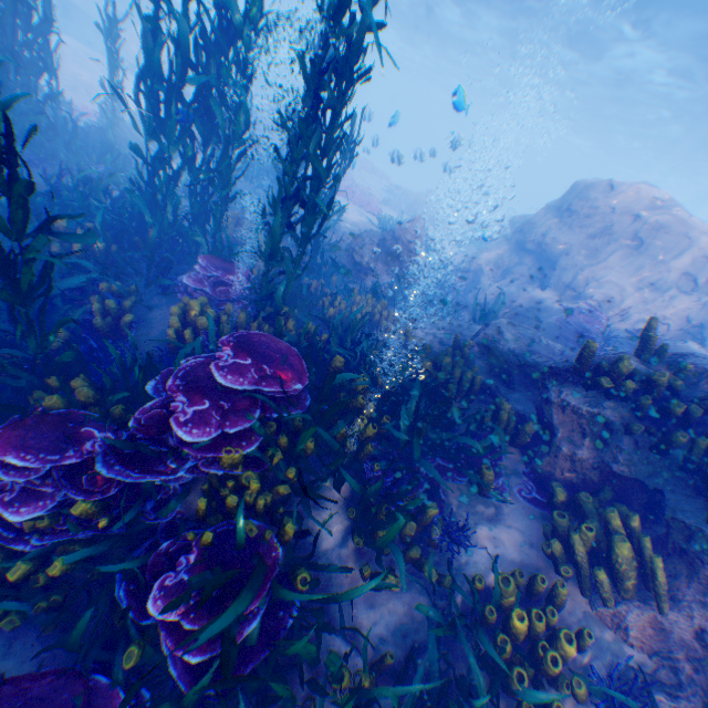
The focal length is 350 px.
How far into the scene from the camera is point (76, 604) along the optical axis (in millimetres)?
3203

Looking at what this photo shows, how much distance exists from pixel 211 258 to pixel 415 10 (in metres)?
34.0

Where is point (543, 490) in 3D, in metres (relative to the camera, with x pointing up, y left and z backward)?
(-1.86, -2.59, -4.83)

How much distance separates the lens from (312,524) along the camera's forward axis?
3982mm

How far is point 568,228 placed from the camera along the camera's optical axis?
41.1 ft

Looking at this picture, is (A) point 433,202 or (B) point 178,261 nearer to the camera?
(B) point 178,261

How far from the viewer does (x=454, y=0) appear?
23.5 m

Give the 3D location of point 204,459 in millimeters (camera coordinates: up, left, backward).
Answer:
(-1059, 1503, -3549)

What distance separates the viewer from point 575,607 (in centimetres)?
374

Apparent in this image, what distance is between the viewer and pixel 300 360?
4305 millimetres

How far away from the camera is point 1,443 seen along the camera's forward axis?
2.95 metres

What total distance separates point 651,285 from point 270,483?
41.2 ft

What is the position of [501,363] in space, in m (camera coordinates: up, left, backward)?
(-0.18, -2.84, -6.81)

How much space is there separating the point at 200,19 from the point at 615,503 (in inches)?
348

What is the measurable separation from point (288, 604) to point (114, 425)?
2486 millimetres

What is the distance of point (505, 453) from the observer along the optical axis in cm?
497

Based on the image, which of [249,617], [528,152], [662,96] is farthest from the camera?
[528,152]

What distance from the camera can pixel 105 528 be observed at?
129 inches

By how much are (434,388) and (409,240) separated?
789cm

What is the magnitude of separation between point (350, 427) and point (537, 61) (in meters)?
35.9

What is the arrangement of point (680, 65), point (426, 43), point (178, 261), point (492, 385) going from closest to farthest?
point (492, 385) → point (178, 261) → point (680, 65) → point (426, 43)

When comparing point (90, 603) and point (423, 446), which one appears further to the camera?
point (423, 446)

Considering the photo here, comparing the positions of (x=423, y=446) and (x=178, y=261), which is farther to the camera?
(x=178, y=261)
